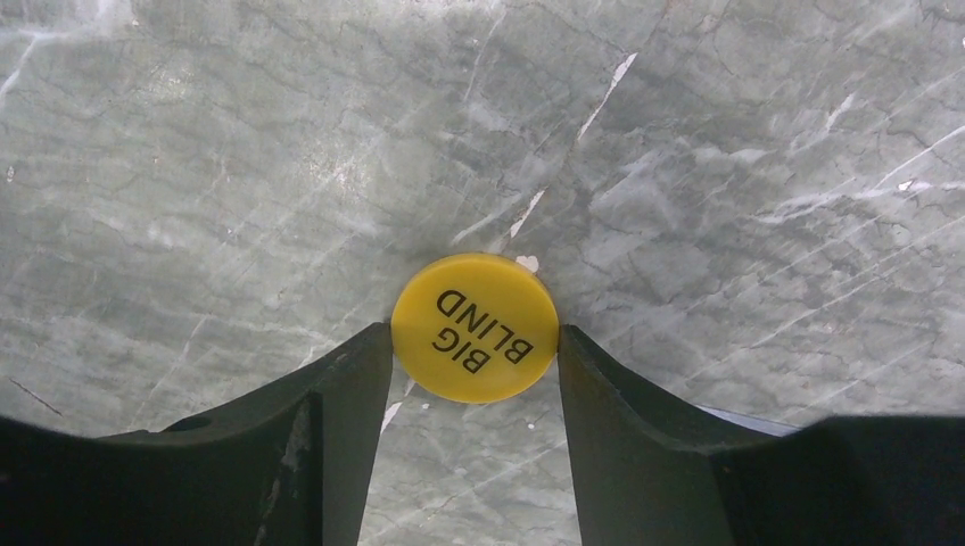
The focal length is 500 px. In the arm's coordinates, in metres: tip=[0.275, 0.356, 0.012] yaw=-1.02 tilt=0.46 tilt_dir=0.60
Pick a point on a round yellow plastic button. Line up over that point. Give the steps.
Round yellow plastic button: at (473, 315)
Spot straight below the gripper: (472, 332)
Offset right in the image ≈ 0.001 m
Offset up in the image ≈ 0.009 m
Image right, in the arm's axes = (cos(yaw), sin(yaw)) = (cos(-1.02), sin(-1.02)) = (0.523, -0.852)
Image up, in the arm's axes = (-sin(yaw), cos(yaw)) = (0.852, 0.523)
Move = offset right * image right + offset up * image up = 0.001 * (0.523, -0.852) + 0.009 * (0.852, 0.523) = (0.008, 0.004) m
Goal = tip + move = (0.275, 0.356) + (0.008, 0.004) = (0.283, 0.360) m
Distance to move = sqrt(0.008^2 + 0.004^2) = 0.009 m
Lined up to begin with (within 0.02 m)? 0.009 < 0.02, so yes
